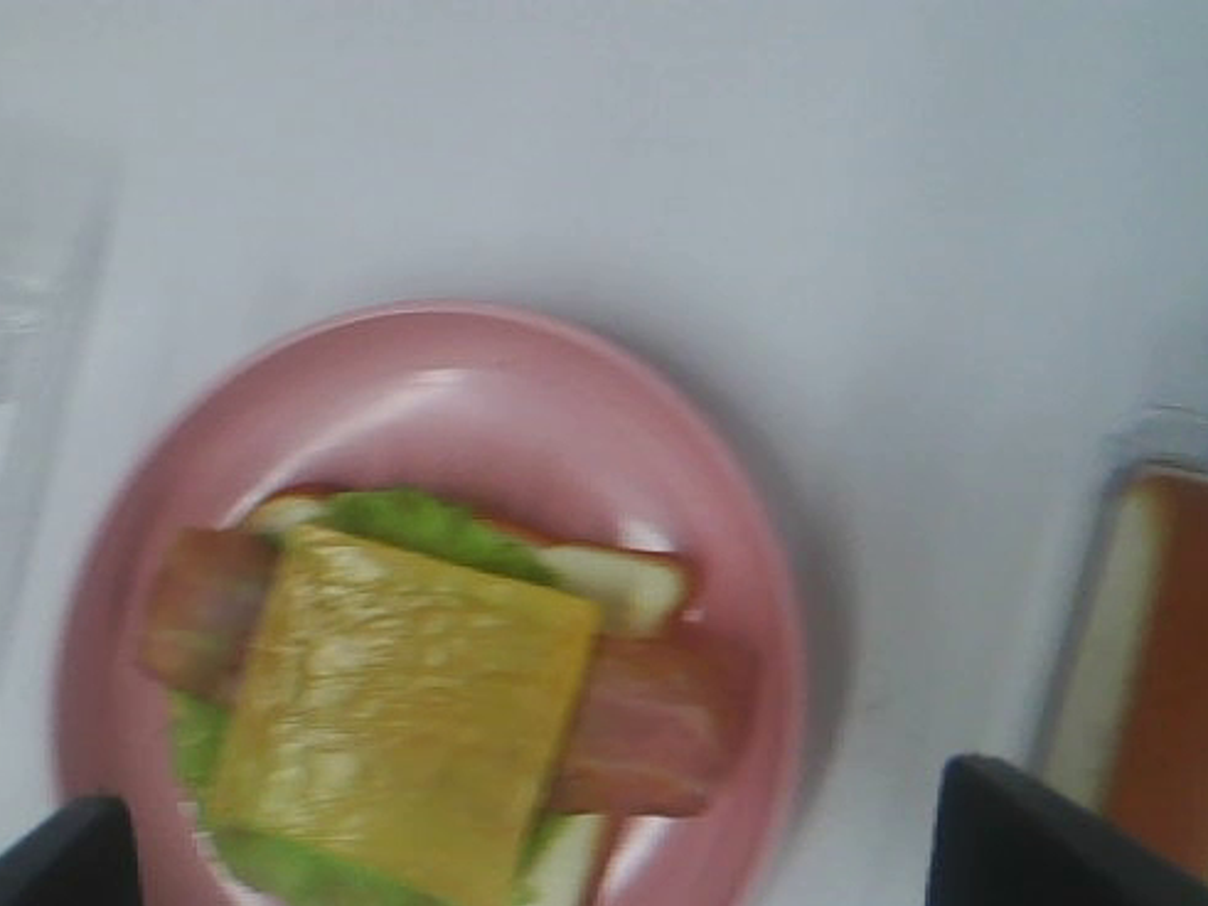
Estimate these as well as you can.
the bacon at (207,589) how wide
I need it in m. 0.03
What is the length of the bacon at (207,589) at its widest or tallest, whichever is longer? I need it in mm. 44
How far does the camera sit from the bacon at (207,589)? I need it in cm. 33
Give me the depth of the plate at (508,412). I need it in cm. 35
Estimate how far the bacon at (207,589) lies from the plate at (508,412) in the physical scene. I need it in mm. 96
